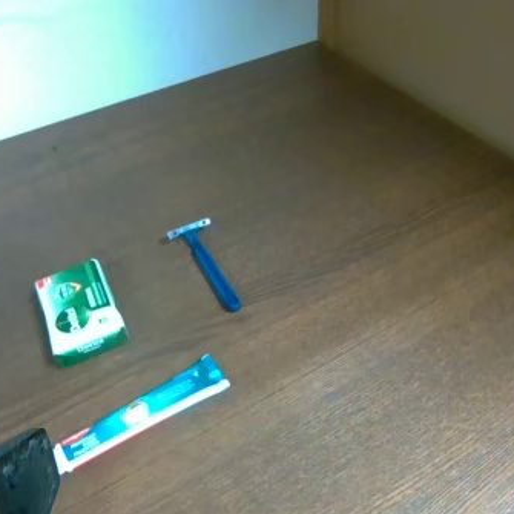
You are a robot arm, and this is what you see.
Which side of the toothpaste tube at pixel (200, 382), right or left from the camera's view, is farther from the green packet at pixel (85, 322) for a hand to reach in?
a. right
b. left
a. right

Seen from the wrist camera, should the robot steer its gripper left or right to approach the toothpaste tube?
a. left
b. right
a. left

In a left-right mirrored copy of this photo, which side shows the green packet at pixel (85, 322), right or left?
a. right
b. left
a. right

